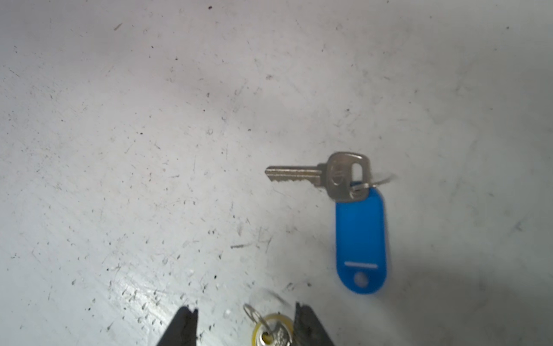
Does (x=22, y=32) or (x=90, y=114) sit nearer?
(x=90, y=114)

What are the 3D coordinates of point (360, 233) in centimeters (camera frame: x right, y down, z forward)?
(4.0, 2.7, 14.8)

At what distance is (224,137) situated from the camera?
17.5 centimetres

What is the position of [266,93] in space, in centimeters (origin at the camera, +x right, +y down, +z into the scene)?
(-0.7, -4.6, 17.6)

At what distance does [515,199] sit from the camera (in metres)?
0.143

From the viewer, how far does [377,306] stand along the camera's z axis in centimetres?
14.2

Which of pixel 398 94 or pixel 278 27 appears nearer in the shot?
pixel 398 94

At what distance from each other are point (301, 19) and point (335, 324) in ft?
0.537

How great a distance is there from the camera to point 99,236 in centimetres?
17.4

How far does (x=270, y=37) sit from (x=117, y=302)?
178 millimetres

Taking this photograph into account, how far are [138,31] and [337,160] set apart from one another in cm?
17.6

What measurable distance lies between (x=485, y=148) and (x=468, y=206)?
0.091 feet

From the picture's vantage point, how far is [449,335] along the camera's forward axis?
13.5cm

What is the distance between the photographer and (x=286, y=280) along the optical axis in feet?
0.494

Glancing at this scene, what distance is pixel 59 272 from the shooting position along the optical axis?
0.569ft

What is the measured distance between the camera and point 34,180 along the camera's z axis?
0.637ft

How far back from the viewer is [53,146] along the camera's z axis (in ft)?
0.650

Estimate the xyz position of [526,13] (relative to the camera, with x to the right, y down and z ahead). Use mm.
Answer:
(128, -78, 161)

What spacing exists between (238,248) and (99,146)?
121 mm

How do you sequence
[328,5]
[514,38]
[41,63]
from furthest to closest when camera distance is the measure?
1. [41,63]
2. [328,5]
3. [514,38]

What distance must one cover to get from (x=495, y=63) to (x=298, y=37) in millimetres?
103

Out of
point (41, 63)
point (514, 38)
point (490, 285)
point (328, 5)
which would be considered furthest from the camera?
point (41, 63)

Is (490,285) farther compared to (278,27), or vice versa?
(278,27)
